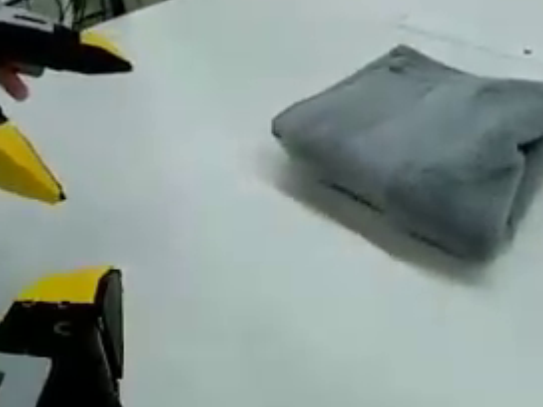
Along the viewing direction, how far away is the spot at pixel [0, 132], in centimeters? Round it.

roughly 17 cm

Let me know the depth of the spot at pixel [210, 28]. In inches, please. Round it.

roughly 25 in

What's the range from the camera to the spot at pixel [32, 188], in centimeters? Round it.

roughly 17 cm

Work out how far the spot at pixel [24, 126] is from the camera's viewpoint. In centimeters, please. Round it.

roughly 47 cm

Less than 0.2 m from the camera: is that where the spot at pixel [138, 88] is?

nope

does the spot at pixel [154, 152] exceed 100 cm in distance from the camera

nope

